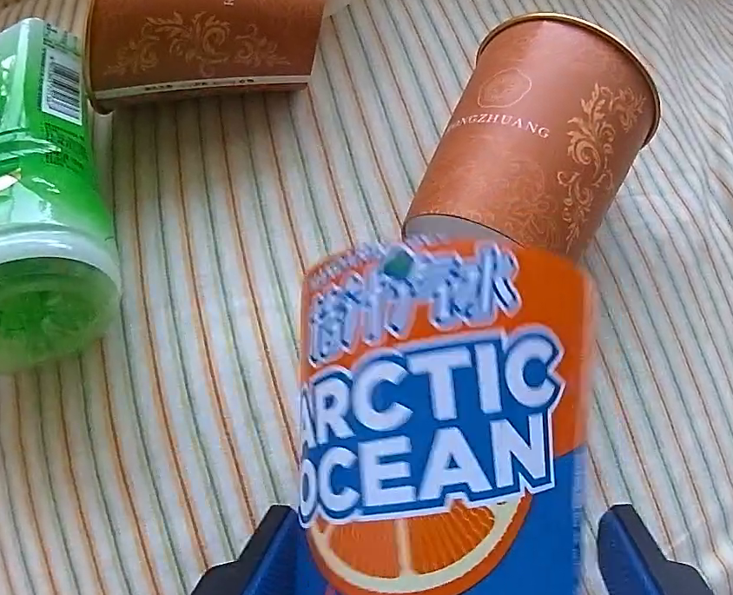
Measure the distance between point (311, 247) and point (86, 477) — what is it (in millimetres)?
109

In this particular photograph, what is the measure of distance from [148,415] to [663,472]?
179mm

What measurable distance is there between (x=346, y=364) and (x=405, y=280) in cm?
1.7

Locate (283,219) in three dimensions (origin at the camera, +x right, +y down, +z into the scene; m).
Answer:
(-0.030, -0.028, 0.190)

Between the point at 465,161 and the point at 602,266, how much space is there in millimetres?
83

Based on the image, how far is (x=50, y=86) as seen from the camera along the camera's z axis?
0.498ft

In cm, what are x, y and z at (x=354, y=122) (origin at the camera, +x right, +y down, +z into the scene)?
(-0.6, -7.2, 21.1)

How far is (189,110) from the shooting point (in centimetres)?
20.8

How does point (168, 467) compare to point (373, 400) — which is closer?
point (373, 400)

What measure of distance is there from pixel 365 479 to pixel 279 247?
0.383 feet

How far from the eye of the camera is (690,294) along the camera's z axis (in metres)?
0.19

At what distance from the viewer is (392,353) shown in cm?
8.7

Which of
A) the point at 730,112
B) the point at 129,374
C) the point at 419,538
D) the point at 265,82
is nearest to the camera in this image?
the point at 419,538

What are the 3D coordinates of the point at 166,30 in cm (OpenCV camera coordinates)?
(-7.2, -9.3, 16.1)

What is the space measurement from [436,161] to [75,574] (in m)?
0.17

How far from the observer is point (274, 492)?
153 millimetres

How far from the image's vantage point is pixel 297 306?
0.18m

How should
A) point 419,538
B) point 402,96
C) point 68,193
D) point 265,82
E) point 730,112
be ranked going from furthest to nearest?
1. point 730,112
2. point 402,96
3. point 265,82
4. point 68,193
5. point 419,538

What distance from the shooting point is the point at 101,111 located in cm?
18.5

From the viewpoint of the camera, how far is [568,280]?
8.9 centimetres

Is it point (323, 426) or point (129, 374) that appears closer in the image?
point (323, 426)

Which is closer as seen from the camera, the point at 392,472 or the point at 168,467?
the point at 392,472

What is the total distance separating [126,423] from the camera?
6.20 inches
